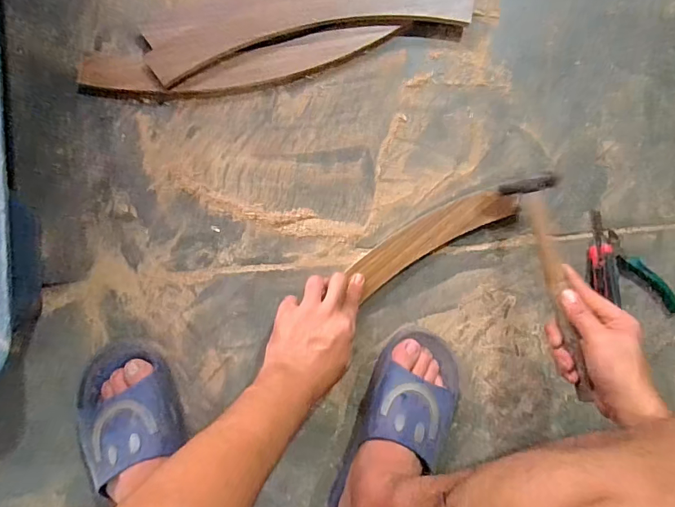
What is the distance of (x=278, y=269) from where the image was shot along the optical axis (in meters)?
0.574

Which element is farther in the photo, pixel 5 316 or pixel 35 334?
pixel 35 334

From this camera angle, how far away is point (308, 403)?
449mm

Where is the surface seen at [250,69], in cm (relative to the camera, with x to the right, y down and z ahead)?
(-11.8, -25.1, 56.9)

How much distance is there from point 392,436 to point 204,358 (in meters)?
0.258

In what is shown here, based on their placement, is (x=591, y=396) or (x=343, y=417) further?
(x=343, y=417)

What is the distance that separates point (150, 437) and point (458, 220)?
1.512 ft

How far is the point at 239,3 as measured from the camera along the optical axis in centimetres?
56.3

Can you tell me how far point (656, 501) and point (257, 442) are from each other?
0.272m

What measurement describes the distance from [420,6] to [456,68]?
98 millimetres

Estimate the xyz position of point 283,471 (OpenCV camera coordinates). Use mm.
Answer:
(-71, 285, 576)

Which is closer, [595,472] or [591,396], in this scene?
[595,472]

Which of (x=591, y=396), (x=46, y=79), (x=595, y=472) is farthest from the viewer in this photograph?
(x=46, y=79)

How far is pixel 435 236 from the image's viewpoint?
1.887ft

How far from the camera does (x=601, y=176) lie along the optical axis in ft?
1.953

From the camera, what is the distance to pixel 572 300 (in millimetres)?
481

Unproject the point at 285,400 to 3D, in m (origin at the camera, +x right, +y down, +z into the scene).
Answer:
(-0.049, 0.139, 0.413)

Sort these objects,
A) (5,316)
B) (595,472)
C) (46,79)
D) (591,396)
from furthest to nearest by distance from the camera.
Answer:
(46,79) > (591,396) > (5,316) > (595,472)

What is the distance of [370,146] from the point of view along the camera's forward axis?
579mm

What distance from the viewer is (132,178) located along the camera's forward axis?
566mm

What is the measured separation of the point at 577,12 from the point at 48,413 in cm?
91.7

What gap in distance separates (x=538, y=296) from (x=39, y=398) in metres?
0.680

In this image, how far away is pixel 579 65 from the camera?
1.956ft
